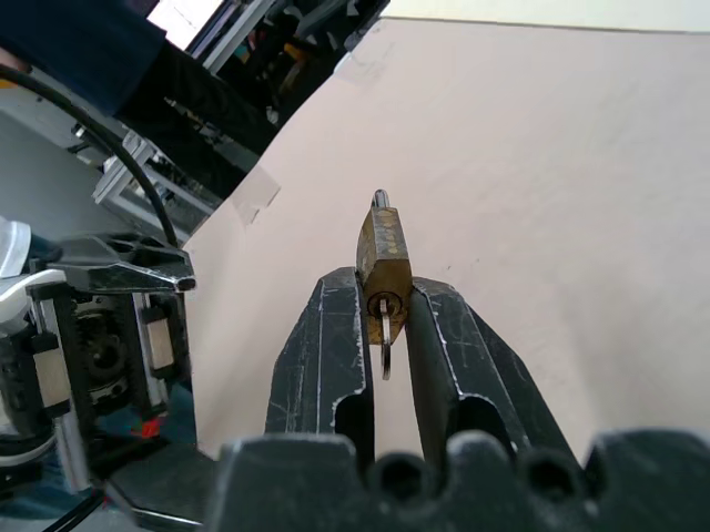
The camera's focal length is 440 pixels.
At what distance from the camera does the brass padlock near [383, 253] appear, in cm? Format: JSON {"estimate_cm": 9.1}
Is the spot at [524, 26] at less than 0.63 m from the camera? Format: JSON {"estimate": true}
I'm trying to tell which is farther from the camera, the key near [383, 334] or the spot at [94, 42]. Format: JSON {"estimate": "spot at [94, 42]"}
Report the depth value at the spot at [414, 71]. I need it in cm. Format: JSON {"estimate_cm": 40.0}
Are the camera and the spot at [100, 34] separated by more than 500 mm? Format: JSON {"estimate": true}
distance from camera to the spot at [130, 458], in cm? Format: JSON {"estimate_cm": 16.2}
